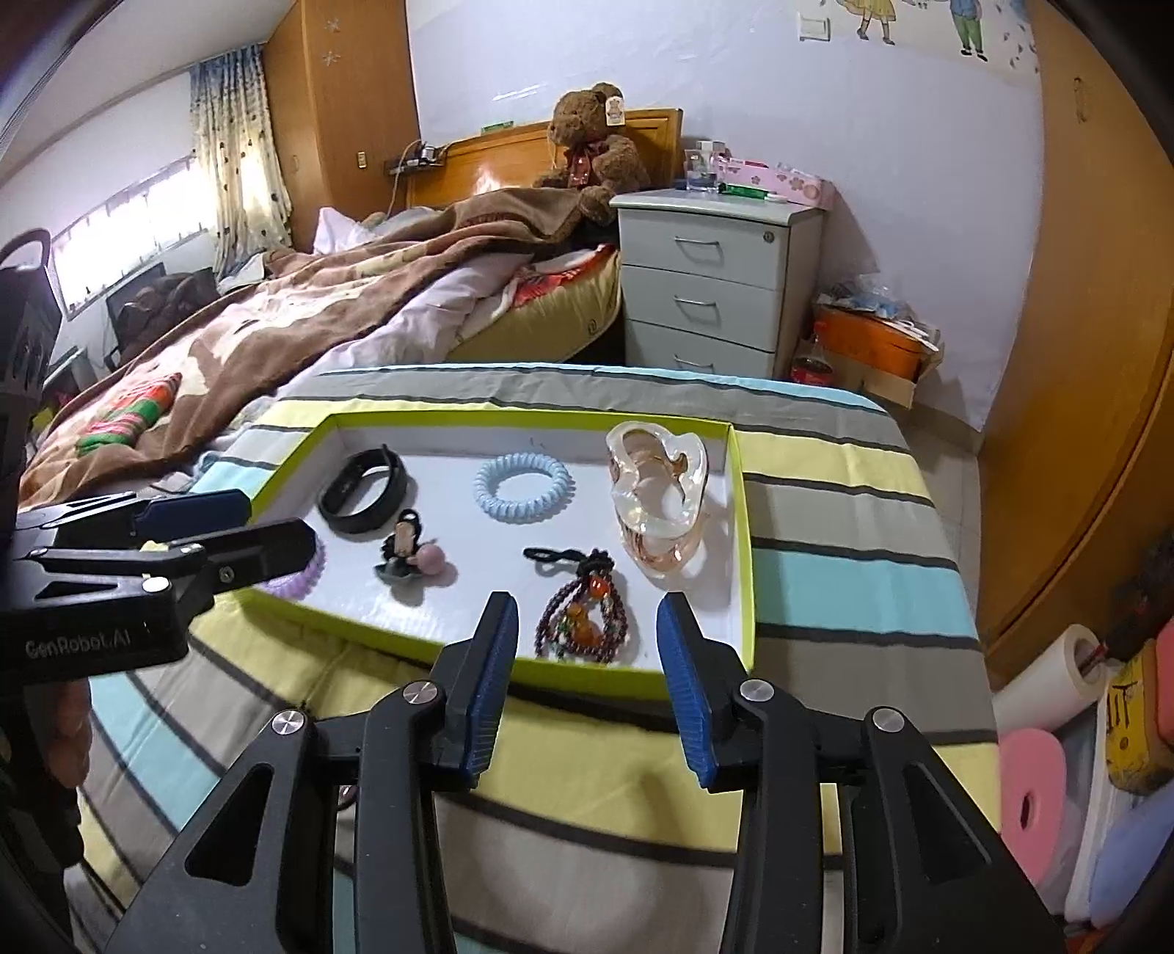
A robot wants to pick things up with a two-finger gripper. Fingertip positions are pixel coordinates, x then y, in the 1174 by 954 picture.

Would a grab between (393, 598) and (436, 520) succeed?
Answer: Yes

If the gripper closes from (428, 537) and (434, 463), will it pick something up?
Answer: No

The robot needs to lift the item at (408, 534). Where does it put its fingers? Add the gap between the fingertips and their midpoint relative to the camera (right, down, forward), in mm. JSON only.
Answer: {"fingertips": [[380, 597], [442, 522]], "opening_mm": 55, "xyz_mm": [-89, 34, 221]}

